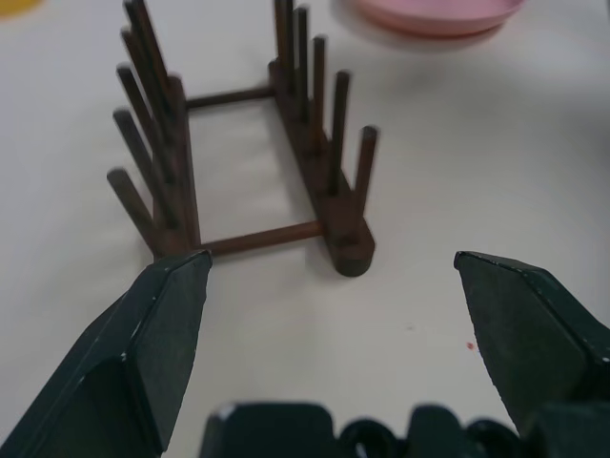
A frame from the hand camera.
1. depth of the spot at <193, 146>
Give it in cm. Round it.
about 27 cm
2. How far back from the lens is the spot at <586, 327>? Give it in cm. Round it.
about 6 cm
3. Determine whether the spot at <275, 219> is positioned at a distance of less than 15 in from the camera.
yes
